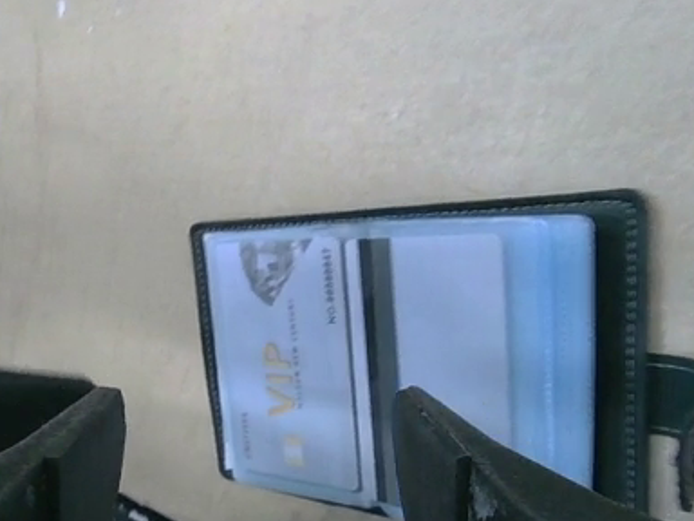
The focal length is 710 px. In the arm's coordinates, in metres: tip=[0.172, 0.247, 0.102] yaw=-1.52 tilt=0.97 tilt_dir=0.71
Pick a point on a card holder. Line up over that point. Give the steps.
Card holder: pixel (506, 308)
Spot straight below the gripper: (437, 345)
Error right in the picture ≈ 0.020 m
Error up in the picture ≈ 0.014 m
Picture right, in the arm's axes = (cos(yaw), sin(yaw)) = (cos(-1.52), sin(-1.52)) = (0.051, -0.999)
Picture up, in the arm's axes = (-sin(yaw), cos(yaw)) = (0.999, 0.051)
Move = error right * picture right + error up * picture up = 0.020 * (0.051, -0.999) + 0.014 * (0.999, 0.051) = (0.015, -0.019) m
Target = tip + move = (0.172, 0.247) + (0.015, -0.019) = (0.187, 0.228) m
Length of the move = sqrt(0.015^2 + (-0.019)^2) = 0.024 m
Already lined up (within 0.02 m)? 0.024 >= 0.02, so no
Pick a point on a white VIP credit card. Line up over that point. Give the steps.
White VIP credit card: pixel (281, 317)
Spot straight below the gripper: (437, 345)
Error right in the picture ≈ -0.062 m
Error up in the picture ≈ 0.002 m
Picture right, in the arm's axes = (cos(yaw), sin(yaw)) = (cos(-1.52), sin(-1.52)) = (0.051, -0.999)
Picture up, in the arm's axes = (-sin(yaw), cos(yaw)) = (0.999, 0.051)
Move = error right * picture right + error up * picture up = -0.062 * (0.051, -0.999) + 0.002 * (0.999, 0.051) = (-0.001, 0.062) m
Target = tip + move = (0.172, 0.247) + (-0.001, 0.062) = (0.171, 0.309) m
Length of the move = sqrt((-0.001)^2 + 0.062^2) = 0.062 m
Already lined up (within 0.02 m)? 0.062 >= 0.02, so no
